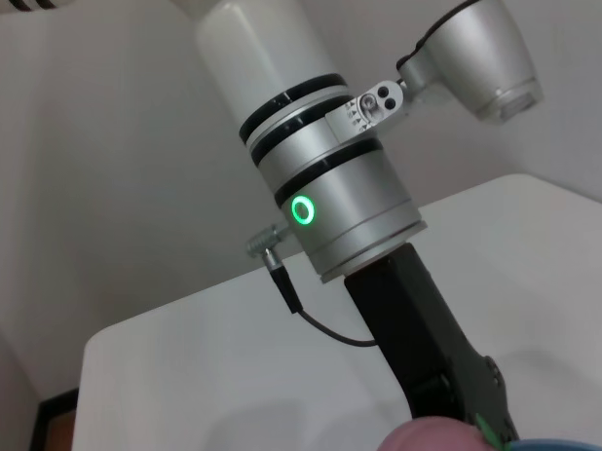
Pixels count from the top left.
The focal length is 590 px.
Would you say pixel column 265, row 339 sits under 1 m away from the camera? Reply YES or NO. YES
Pixel column 144, row 302 and pixel column 44, row 402: distance in m? 0.373
Pixel column 89, row 23 is how far from pixel column 107, row 403 in m? 0.593
Which lies at the greater depth: pixel column 358, row 350 or pixel column 89, row 23? pixel column 89, row 23
What's the depth to pixel column 44, row 402 in m? 1.331
What depth would a depth sensor at the camera report for pixel column 237, row 263 in m? 1.135
